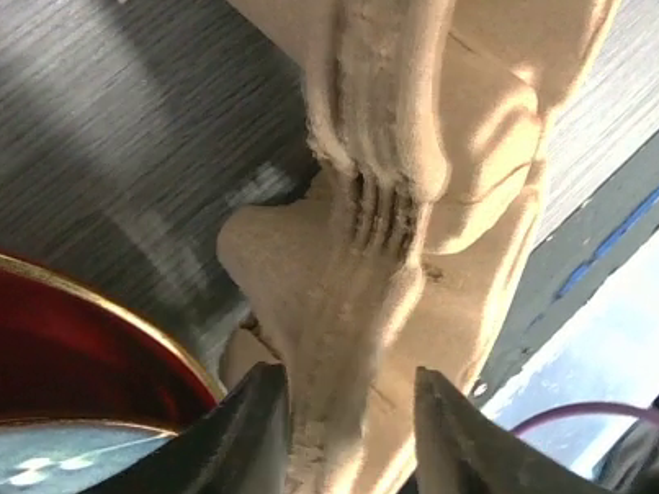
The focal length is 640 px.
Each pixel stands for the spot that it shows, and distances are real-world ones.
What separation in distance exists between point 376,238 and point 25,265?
0.066 metres

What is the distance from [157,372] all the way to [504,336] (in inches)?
9.35

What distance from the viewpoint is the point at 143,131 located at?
6.01 inches

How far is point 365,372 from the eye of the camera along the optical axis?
130 mm

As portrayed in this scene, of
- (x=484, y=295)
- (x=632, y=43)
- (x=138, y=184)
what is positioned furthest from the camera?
(x=632, y=43)

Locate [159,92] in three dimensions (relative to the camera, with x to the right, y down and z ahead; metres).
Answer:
(-0.038, -0.035, 0.151)

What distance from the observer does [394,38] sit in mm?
101

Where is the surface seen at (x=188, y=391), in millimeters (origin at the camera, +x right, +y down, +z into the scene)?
(-37, 38, 168)

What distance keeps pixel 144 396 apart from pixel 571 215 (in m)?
0.249

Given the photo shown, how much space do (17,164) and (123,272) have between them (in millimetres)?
41

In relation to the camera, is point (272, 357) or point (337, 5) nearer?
point (337, 5)

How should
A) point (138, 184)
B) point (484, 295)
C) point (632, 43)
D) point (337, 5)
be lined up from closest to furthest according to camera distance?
point (337, 5) → point (138, 184) → point (484, 295) → point (632, 43)

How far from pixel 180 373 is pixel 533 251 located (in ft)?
0.716

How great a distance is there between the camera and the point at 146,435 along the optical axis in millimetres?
157

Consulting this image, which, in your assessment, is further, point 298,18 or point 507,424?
point 507,424

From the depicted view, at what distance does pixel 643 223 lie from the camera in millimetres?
402

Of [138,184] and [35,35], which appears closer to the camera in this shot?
[35,35]

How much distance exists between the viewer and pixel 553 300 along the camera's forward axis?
14.70 inches

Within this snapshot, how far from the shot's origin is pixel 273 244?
0.155m

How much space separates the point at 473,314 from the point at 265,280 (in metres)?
0.074

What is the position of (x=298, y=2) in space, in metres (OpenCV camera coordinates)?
(-0.005, -0.044, 0.119)

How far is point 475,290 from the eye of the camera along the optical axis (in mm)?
191

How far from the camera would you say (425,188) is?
0.376 feet
